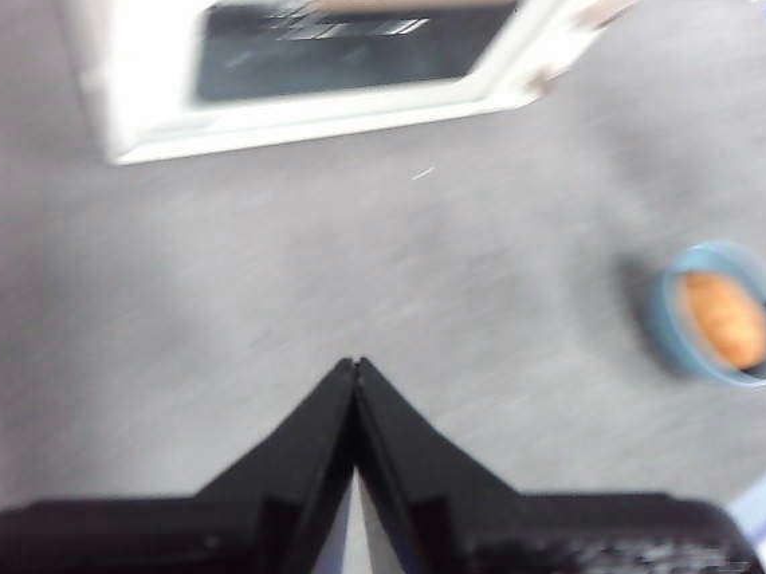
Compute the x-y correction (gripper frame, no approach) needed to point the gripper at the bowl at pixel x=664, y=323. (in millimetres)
It's 250mm to the right and 154mm down in the gripper's frame.
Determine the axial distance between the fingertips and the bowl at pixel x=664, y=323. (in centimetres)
About 33.9cm along the axis.
